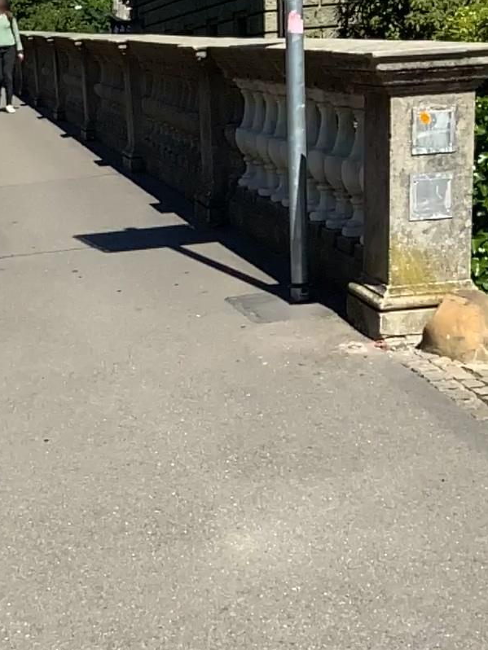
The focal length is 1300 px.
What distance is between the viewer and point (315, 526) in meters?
3.37

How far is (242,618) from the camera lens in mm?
2862

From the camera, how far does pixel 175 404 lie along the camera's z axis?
179 inches

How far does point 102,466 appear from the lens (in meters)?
3.93
